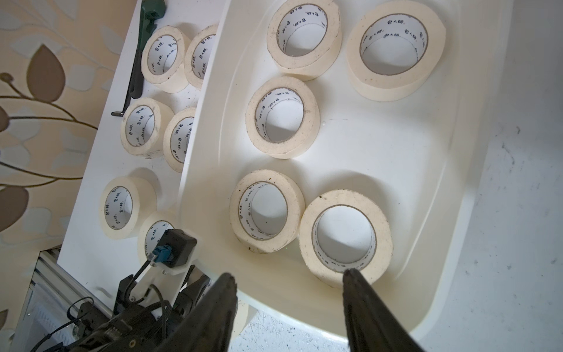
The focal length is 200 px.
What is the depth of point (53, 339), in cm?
46.8
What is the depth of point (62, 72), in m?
0.469
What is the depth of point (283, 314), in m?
0.217
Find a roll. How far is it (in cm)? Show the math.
Pixel: (403, 18)
Edges: (357, 24), (428, 75)
Apparent size = √((428 - 357)² + (75 - 24)²) = 87 px
Real size ≈ 11.6 cm
Distance = focal length · real size / apparent size = 200 · 11.6 / 87 = 26.7 cm
